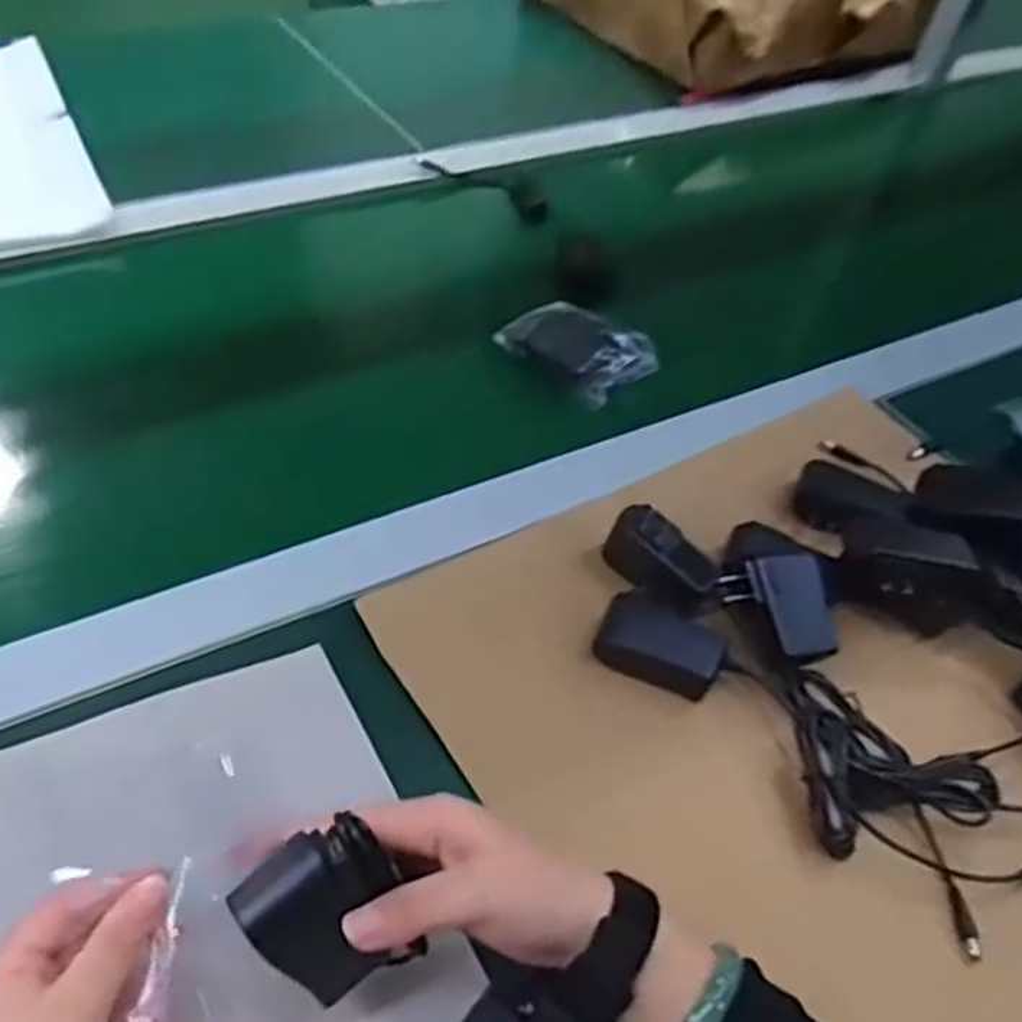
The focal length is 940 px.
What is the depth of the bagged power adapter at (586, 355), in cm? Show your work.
Edge pixels: (492, 336), (659, 367)
Real size ~ 14.3 cm
Size in pixels = sqrt((659 - 492)**2 + (367 - 336)**2) = 170 px
Distance from the camera = focal length * real size / size in pixels = 940 * 14.3 / 170 = 79.1 cm
